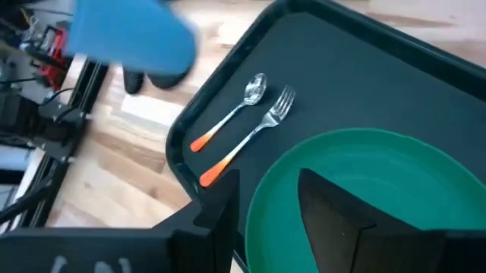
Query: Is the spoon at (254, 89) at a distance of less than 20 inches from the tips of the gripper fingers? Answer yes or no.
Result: Yes.
